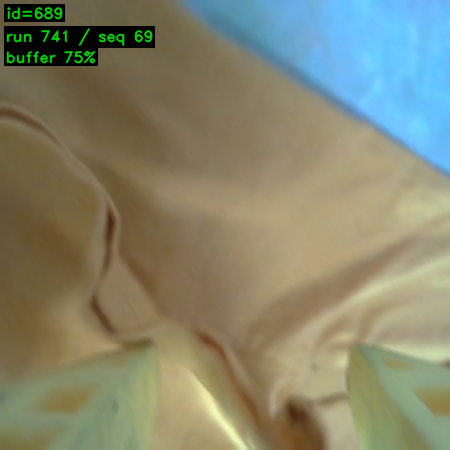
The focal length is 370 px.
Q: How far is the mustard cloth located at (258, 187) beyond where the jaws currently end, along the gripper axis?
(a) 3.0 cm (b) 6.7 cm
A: (b)
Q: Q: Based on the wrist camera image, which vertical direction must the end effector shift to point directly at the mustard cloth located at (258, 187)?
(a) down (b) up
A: (b)
